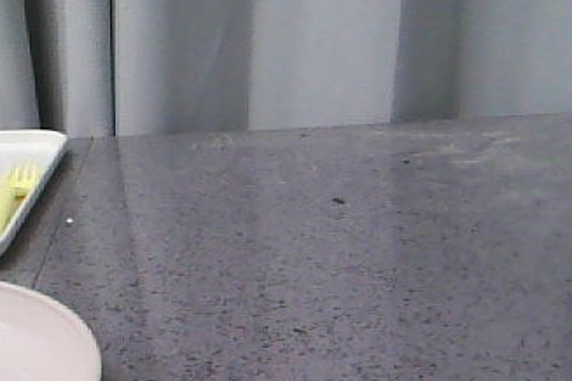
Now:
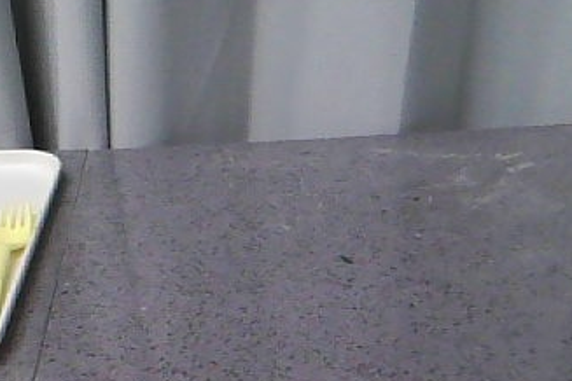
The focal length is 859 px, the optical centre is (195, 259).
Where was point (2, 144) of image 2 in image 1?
[12, 126]
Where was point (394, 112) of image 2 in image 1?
[386, 103]
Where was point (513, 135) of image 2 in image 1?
[500, 121]
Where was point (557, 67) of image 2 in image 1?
[539, 60]
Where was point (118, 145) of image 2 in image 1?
[122, 133]
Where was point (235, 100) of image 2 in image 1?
[234, 93]
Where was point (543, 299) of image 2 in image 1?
[527, 222]
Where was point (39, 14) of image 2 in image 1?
[50, 8]
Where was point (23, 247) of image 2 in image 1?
[27, 192]
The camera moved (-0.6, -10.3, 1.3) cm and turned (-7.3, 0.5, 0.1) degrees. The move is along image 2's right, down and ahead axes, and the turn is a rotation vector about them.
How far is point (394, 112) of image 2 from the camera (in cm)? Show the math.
Same point in image 1: (386, 103)
Lens distortion: small
Without the rotation = (386, 103) rotated by (7.3, -0.5, -0.1) degrees = (384, -13)
Parallax in y = -13 − 112 = -125 px
Pixels from centre = -13 − 259 = -272 px
Depth = (focal length × move down − pixels from centre × move ahead) / parallax = (859 × (-10.3) − (-272) × 1.3) / (-125) = (-8847.7 − (-353.6)) / (-125) = -8494.1 / (-125) = 68.0 cm
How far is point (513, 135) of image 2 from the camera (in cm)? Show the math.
Same point in image 1: (500, 121)
Lens distortion: small
Without the rotation = (500, 121) rotated by (7.3, -0.5, -0.1) degrees = (500, 6)
Parallax in y = 6 − 135 = -129 px
Pixels from centre = 6 − 259 = -253 px
Depth = (focal length × move down − pixels from centre × move ahead) / parallax = (859 × (-10.3) − (-253) × 1.3) / (-129) = (-8847.7 − (-328.9)) / (-129) = -8518.8 / (-129) = 66.0 cm
